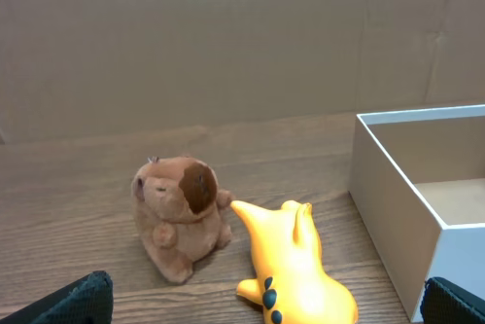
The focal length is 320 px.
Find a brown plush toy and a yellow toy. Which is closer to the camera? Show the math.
Brown plush toy: pixel (182, 200), depth ≈ 25.8 cm
Yellow toy: pixel (309, 303), depth ≈ 20.0 cm
Compare the depths: 20.0 < 25.8
Answer: yellow toy
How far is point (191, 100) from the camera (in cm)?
57.4
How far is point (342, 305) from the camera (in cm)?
20.7
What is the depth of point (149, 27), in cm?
50.0
